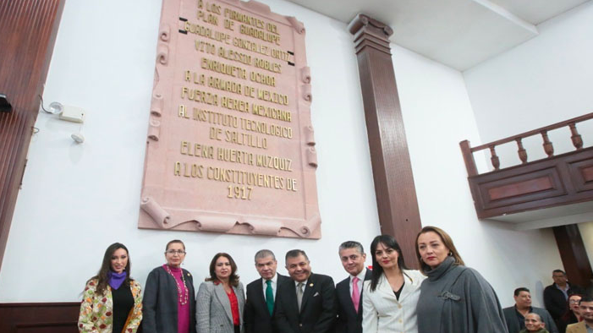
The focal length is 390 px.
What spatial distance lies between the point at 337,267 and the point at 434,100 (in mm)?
3513

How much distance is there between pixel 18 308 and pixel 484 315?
2.91m

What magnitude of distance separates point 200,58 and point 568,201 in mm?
4722

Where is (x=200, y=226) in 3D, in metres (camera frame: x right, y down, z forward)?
(-0.88, 0.54, 3.50)

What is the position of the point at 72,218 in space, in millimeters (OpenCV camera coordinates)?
(-1783, 414, 3031)

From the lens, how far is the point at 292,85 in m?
4.78

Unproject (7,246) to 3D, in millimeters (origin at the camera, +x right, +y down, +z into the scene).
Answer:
(-2110, 584, 2760)

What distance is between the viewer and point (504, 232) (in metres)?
5.99

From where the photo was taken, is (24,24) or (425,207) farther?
(425,207)

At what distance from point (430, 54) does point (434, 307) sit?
5684 mm

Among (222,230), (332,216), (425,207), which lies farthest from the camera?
(425,207)

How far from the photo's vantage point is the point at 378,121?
510 centimetres

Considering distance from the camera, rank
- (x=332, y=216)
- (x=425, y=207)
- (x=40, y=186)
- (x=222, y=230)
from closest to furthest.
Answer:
(x=40, y=186)
(x=222, y=230)
(x=332, y=216)
(x=425, y=207)

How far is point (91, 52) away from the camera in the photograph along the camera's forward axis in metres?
3.65

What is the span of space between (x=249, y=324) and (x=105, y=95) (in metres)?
2.41

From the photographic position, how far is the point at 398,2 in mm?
5671

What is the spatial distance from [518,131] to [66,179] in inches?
246

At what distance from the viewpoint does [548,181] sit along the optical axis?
5114 mm

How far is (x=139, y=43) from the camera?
3.94 m

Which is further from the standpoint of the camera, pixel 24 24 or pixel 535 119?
pixel 535 119

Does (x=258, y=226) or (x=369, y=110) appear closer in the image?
(x=258, y=226)

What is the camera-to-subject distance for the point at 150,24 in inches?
161

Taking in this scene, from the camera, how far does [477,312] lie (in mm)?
1787
